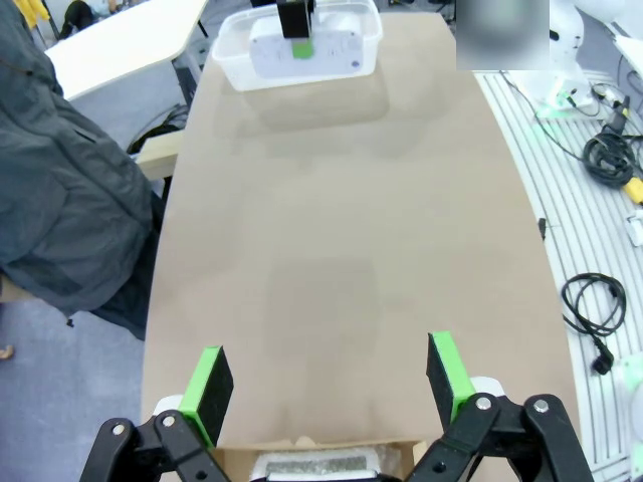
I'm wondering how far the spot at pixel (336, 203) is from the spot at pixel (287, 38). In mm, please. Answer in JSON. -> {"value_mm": 268}
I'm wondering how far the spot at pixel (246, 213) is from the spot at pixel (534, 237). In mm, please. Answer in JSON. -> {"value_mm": 444}
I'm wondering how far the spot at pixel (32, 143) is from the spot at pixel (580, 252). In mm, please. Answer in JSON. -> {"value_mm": 968}
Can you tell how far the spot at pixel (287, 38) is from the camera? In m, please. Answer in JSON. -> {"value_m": 0.331}
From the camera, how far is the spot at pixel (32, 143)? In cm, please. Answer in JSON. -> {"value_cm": 39.6}
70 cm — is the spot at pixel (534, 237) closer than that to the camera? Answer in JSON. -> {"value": true}
